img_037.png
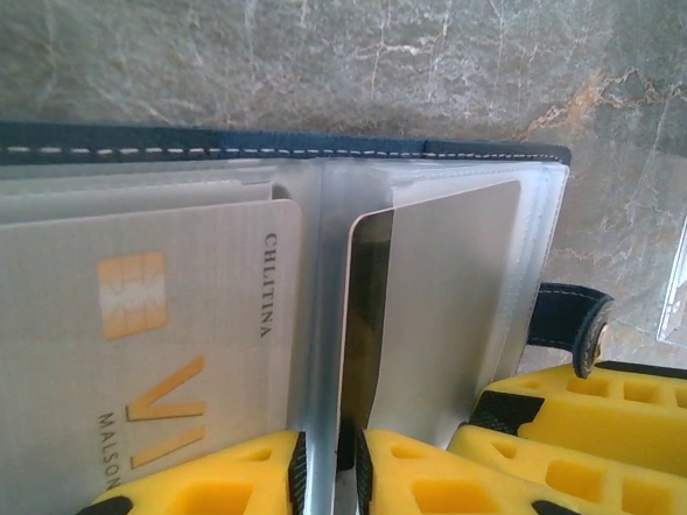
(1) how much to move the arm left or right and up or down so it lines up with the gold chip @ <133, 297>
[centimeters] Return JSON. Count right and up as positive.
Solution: {"right_cm": -2.6, "up_cm": 4.4}
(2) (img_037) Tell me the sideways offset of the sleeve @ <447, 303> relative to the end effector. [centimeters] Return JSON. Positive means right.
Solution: {"right_cm": 2.5}
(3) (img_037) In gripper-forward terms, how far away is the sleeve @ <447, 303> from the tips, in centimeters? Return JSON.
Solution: {"estimate_cm": 1.9}
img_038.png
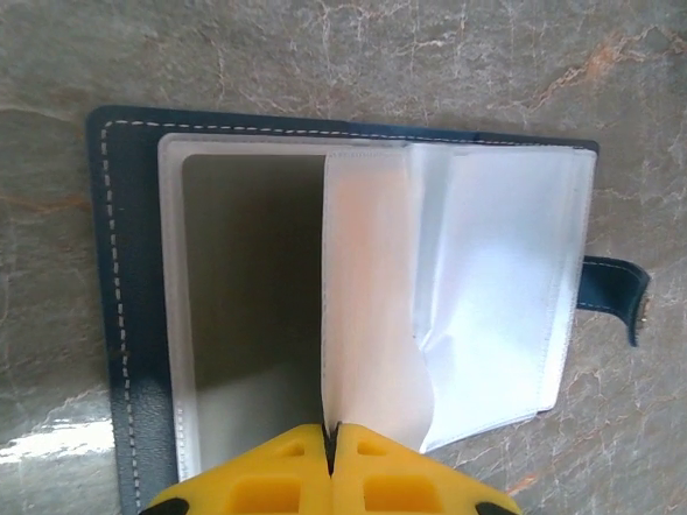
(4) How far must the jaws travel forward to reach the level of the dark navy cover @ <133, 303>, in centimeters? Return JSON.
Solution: {"estimate_cm": 1.9}
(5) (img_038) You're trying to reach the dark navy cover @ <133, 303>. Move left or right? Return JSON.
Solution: {"estimate": "left"}
